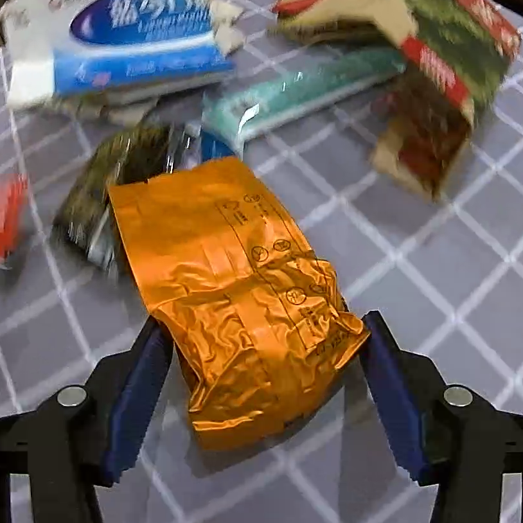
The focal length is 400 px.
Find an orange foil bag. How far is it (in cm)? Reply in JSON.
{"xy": [245, 299], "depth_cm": 10.7}
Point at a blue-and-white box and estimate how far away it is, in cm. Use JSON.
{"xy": [130, 29], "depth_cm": 18.9}
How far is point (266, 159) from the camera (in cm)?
17.6
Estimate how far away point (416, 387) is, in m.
0.078
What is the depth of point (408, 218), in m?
0.153
